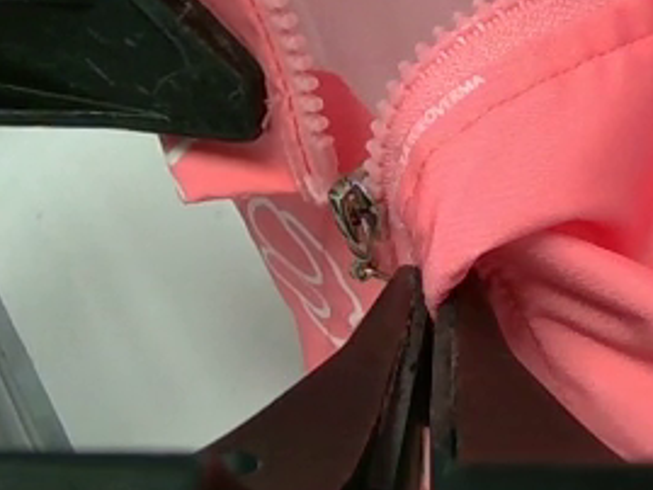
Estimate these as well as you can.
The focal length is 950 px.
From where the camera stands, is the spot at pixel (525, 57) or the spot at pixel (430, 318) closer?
spot at pixel (430, 318)
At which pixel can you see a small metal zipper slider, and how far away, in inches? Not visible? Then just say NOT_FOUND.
(353, 214), 6.0 inches
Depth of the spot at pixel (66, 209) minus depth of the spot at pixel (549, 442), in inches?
18.8
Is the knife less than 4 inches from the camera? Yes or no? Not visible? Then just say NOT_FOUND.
NOT_FOUND
